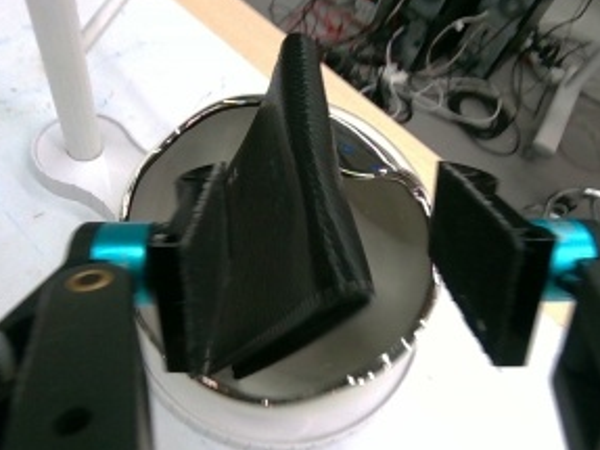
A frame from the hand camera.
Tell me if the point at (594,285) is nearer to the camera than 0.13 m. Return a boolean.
True
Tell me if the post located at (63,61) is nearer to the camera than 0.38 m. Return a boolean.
True
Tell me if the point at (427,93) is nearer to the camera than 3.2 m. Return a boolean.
True
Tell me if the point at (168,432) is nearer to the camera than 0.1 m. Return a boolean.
False
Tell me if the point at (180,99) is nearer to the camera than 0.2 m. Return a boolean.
False
